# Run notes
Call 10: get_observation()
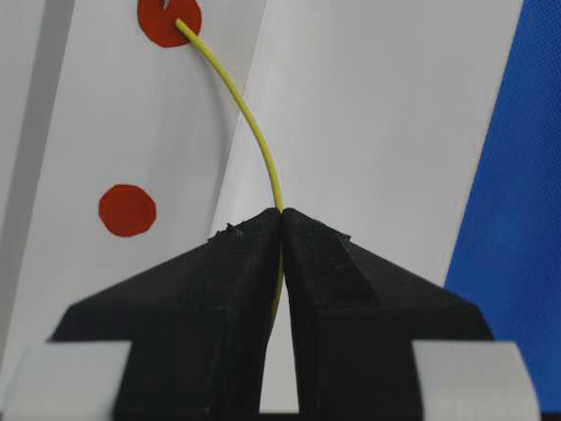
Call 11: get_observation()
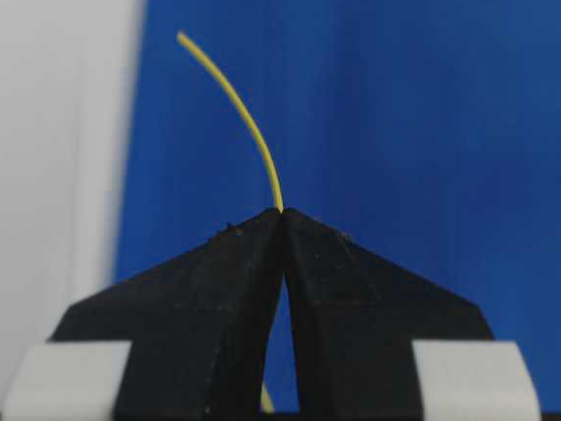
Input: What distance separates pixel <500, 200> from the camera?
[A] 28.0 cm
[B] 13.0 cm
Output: [A] 28.0 cm
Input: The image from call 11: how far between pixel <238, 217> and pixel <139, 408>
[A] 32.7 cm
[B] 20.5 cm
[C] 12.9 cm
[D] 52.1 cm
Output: [B] 20.5 cm
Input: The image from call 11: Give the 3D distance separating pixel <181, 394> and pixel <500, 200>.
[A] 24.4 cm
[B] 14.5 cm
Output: [A] 24.4 cm
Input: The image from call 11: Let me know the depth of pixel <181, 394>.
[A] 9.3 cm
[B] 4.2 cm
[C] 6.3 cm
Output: [C] 6.3 cm
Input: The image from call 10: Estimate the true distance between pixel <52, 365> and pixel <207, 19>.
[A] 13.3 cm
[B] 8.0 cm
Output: [A] 13.3 cm
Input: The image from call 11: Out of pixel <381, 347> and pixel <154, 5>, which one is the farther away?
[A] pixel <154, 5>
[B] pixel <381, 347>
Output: [A] pixel <154, 5>
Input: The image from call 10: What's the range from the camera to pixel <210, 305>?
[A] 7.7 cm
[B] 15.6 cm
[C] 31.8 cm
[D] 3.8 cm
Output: [A] 7.7 cm
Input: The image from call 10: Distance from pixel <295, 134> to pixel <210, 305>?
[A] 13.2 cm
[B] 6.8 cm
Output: [A] 13.2 cm
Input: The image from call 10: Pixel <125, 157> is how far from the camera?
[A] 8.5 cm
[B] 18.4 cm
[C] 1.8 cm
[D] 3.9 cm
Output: [B] 18.4 cm
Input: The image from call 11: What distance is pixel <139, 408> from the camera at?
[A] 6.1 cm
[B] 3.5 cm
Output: [A] 6.1 cm
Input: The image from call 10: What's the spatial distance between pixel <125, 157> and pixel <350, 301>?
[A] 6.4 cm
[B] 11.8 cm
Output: [B] 11.8 cm
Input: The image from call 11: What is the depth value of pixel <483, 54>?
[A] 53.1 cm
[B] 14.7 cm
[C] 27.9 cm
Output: [C] 27.9 cm
